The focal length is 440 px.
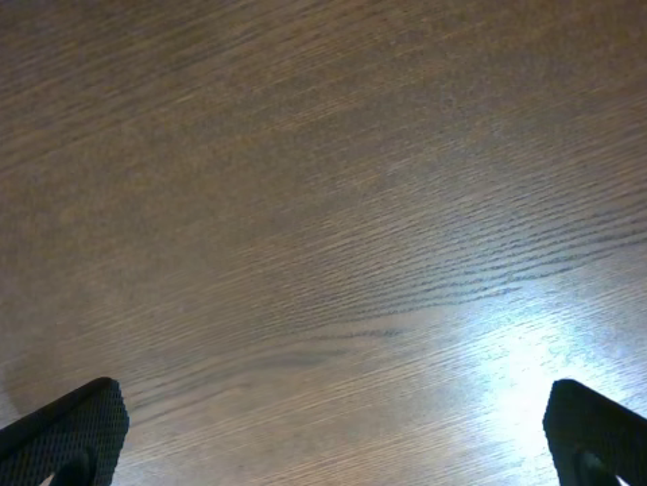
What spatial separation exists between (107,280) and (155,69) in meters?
0.123

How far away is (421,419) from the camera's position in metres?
0.281

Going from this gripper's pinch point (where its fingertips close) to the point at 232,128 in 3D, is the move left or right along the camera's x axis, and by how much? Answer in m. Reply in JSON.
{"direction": "left", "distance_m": 0.051}

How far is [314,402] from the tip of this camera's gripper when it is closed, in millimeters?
196

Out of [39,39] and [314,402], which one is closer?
[39,39]

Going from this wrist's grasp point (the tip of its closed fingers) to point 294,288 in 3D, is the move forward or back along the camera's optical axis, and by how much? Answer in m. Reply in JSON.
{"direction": "forward", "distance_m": 0.165}

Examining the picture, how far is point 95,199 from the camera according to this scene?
24.7 centimetres

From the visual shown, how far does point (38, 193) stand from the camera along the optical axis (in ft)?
0.810

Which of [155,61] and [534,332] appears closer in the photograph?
[155,61]

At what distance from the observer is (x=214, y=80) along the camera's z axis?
231 mm

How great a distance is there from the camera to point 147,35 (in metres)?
0.226

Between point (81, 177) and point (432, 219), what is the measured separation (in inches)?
7.79

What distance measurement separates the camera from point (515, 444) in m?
0.286

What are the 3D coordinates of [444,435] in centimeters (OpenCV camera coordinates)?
(7.9, 12.6, 28.5)

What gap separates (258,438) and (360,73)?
23.2 centimetres

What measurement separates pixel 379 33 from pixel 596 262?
18.2cm

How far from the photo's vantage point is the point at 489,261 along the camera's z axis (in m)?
0.255

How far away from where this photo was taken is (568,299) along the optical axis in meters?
0.260

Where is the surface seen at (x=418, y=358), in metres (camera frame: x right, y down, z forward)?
(0.059, 0.072, 0.271)

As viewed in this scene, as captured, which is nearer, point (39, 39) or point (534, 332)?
point (39, 39)

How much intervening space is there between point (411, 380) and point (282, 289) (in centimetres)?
10.0

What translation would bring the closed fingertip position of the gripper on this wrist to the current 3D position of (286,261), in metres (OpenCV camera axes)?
(-0.023, -0.024, 0.161)

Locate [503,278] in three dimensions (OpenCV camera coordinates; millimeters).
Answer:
(107, 21, 257)

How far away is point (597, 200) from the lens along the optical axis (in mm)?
245

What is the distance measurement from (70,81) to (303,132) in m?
0.126
